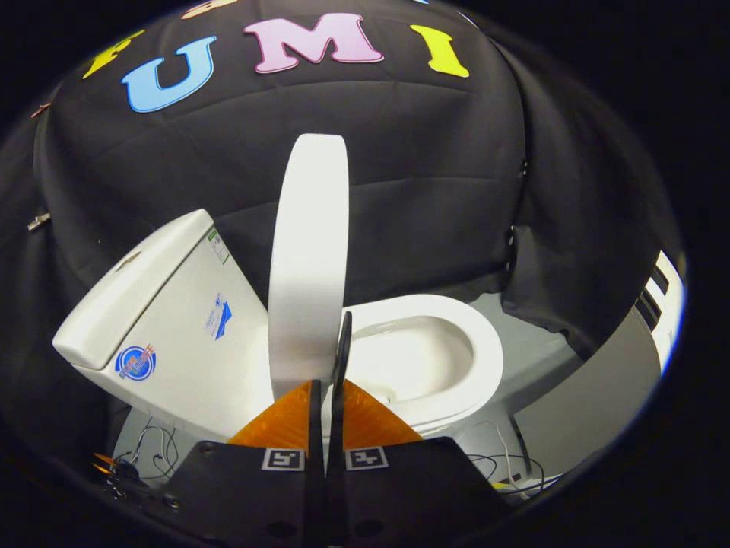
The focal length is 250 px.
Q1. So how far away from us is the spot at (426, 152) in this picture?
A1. ~71.5 centimetres

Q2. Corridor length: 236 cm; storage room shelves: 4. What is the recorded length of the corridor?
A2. The recorded length of the corridor is 236 cm.

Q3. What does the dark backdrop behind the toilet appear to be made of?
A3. It appears to be made of fabric.

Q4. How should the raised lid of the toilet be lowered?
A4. It should be held near its free edge and lowered slowly so that it does not slam.

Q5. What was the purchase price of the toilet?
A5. Cannot be determined from the photo.

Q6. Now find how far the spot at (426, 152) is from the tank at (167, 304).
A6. ~84.7 centimetres

